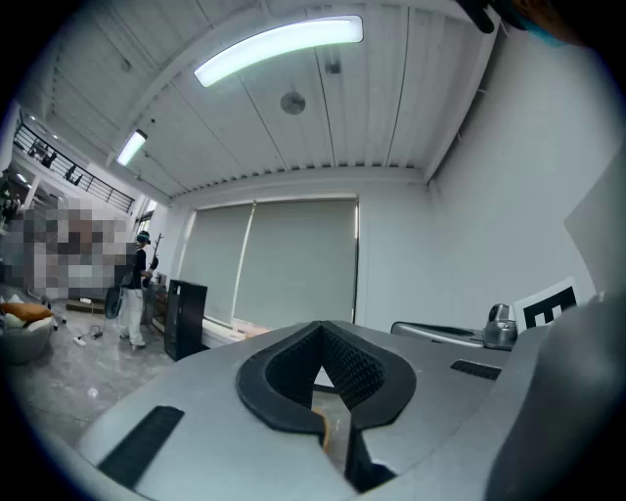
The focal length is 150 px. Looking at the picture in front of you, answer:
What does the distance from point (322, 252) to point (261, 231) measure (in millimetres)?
1039

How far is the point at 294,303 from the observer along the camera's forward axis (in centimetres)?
183.3

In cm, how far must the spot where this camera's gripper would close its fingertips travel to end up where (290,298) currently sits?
188.7

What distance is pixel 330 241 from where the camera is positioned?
196.6 centimetres

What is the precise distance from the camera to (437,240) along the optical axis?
1.524m

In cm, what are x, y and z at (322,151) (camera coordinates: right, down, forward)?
(6.8, -127.4, 170.8)

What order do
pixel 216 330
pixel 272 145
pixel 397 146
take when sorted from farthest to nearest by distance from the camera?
pixel 216 330 → pixel 272 145 → pixel 397 146

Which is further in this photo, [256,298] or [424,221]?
[256,298]

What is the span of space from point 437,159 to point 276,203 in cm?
241.6

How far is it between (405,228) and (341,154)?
49.26 inches

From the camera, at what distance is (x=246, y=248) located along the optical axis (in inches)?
87.13

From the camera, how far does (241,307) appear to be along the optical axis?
1.965m

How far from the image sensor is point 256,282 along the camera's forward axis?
202.2cm

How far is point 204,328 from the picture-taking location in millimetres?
1763

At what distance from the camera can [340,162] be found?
74.15 inches

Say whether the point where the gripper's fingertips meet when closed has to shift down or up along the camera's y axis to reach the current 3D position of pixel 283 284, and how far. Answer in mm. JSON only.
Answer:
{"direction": "down", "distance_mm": 417}

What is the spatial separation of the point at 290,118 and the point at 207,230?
98.58 inches

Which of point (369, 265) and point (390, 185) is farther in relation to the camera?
point (390, 185)

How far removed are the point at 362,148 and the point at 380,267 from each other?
148.0cm

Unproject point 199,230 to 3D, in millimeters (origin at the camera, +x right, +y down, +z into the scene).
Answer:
(-2490, -402, 2628)

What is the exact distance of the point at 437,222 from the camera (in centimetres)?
157.1

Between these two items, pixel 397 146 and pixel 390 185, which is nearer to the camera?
pixel 397 146

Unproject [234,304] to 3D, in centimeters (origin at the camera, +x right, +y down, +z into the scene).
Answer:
(-125.7, 84.3, 200.0)

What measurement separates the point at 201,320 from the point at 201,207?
2.420 meters

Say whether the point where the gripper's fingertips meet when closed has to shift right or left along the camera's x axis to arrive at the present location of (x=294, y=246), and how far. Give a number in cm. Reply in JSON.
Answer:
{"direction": "left", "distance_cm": 31.7}

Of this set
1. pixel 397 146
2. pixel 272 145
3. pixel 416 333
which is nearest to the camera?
pixel 416 333

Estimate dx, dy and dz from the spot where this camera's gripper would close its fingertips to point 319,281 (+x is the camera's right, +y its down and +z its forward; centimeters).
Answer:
(2.2, 35.3, 174.1)
